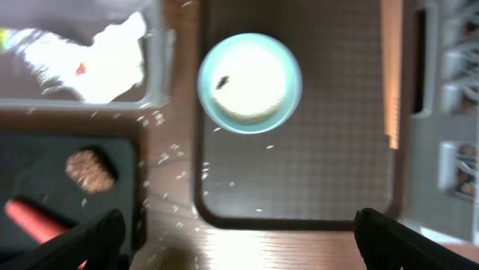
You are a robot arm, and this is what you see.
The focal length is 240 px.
1. Where would you grab the carrot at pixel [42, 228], its right or left side, to pull it out toward the nearest side edge of the image?
left
2. Want the carrot closer to the image centre? Push it from which side, right or left?
left
